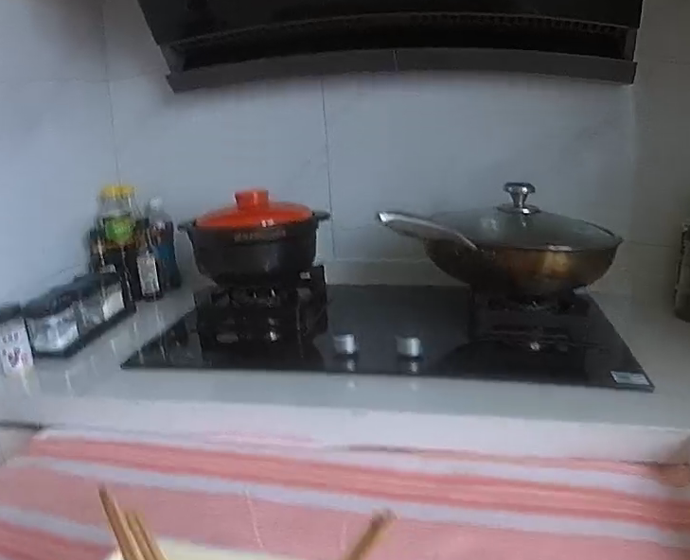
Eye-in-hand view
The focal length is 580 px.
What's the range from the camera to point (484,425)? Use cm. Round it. roughly 64cm
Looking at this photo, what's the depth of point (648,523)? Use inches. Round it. roughly 20in
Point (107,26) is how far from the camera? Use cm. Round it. roughly 118cm
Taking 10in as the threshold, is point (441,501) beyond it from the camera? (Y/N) Y
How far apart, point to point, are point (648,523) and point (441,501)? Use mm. roughly 228mm
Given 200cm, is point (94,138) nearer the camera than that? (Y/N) Y
